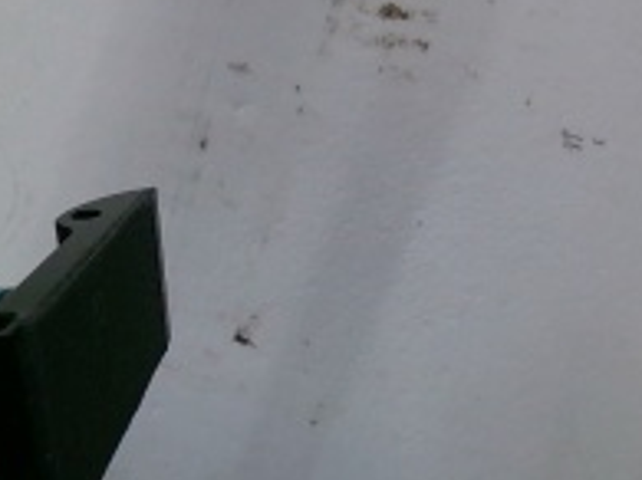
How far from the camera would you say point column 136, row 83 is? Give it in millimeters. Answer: 274 mm
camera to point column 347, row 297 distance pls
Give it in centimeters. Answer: 27.3 cm
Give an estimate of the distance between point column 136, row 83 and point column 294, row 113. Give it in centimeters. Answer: 6.2 cm
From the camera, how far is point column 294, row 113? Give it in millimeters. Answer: 267 mm
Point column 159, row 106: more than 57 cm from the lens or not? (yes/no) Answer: no
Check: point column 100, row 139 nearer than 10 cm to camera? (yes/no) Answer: no
